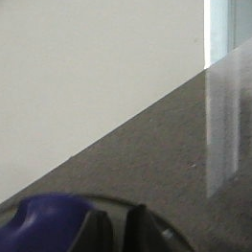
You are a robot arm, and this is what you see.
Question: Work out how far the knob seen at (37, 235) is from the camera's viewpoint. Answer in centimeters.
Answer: 24.3

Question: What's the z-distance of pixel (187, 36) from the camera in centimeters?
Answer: 78.0

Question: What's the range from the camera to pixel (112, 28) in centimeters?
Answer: 62.7

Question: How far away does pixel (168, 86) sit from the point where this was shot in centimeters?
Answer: 78.2

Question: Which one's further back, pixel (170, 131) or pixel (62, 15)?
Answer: pixel (170, 131)

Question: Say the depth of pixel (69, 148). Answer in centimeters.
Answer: 63.6

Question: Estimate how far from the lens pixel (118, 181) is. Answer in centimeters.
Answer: 59.4

